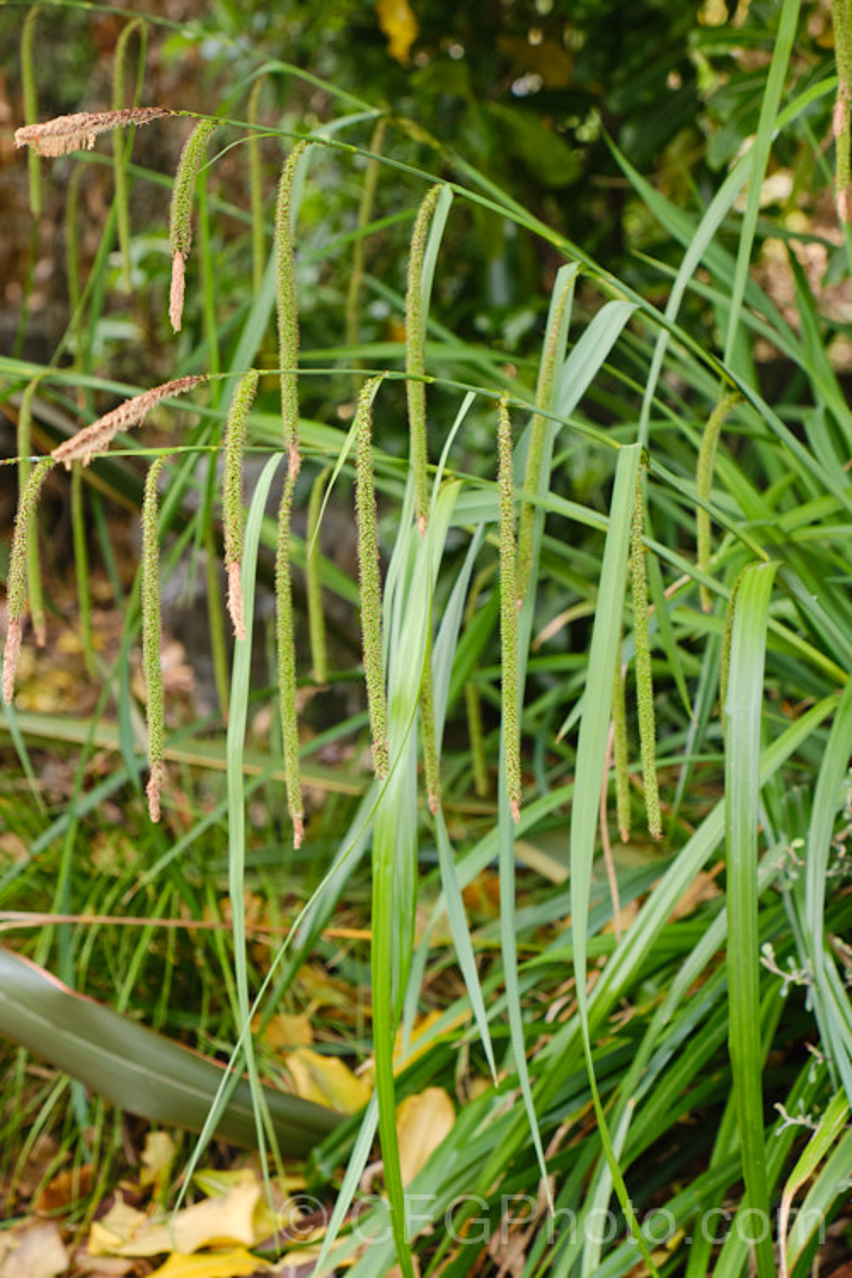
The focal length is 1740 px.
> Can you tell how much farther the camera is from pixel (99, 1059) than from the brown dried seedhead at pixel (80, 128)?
Something like 22.8 cm.
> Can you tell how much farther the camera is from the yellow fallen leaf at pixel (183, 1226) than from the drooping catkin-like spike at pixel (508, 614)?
Something like 28.0 cm.
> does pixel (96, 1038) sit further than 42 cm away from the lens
Yes
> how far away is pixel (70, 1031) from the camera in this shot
It's roughly 79.2 cm from the lens.
